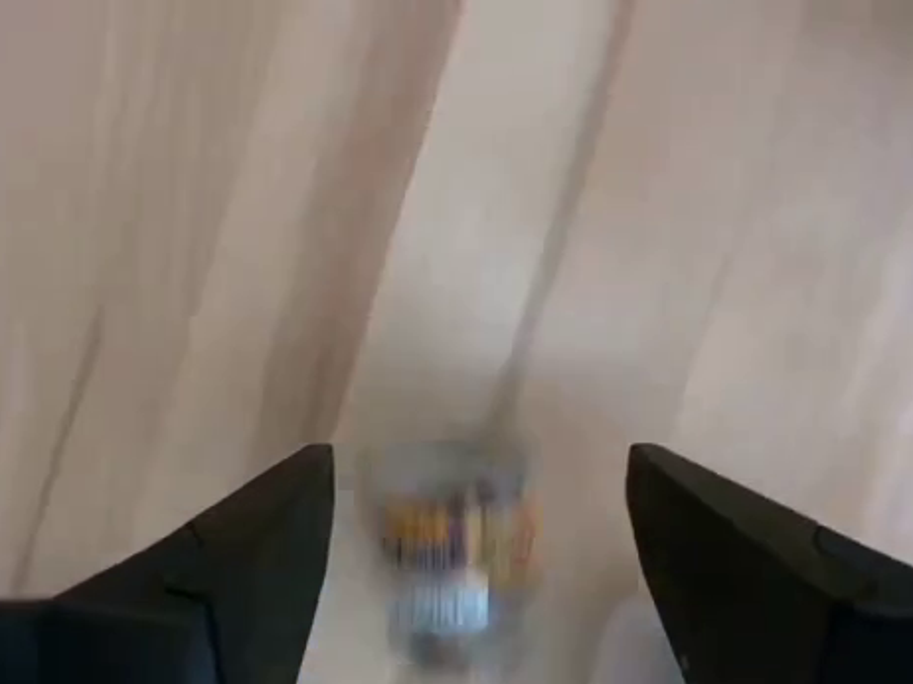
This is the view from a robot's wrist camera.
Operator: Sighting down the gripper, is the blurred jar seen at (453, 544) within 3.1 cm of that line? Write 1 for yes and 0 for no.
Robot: 0
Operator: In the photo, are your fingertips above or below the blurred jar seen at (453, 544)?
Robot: above
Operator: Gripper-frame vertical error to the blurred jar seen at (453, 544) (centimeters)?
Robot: down by 6.0 cm
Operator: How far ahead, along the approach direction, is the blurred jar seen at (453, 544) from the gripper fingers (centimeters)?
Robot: 5.9 cm
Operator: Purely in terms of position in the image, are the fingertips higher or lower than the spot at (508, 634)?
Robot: higher
